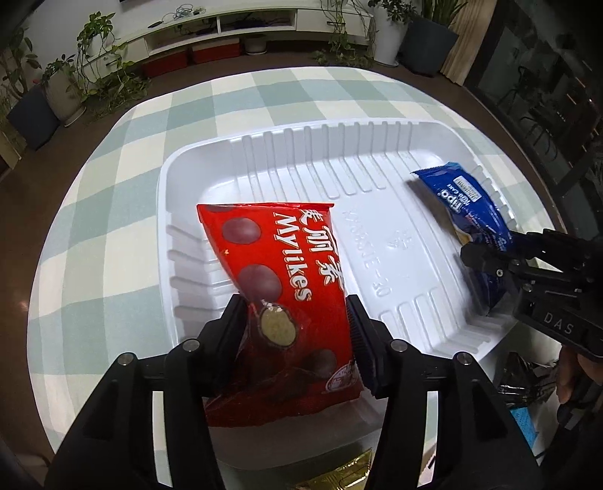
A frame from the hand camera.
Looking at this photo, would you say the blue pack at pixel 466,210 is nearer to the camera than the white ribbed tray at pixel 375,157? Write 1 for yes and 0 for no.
1
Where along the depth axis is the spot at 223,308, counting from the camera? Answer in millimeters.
Somewhere near 144 mm.
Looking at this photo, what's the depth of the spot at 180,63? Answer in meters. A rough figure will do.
I'd say 1.26 m.
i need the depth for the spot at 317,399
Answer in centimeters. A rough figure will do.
Approximately 10 cm.
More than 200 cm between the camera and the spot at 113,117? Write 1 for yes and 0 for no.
0
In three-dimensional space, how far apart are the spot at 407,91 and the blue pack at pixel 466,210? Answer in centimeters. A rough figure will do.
Estimated: 28 cm.
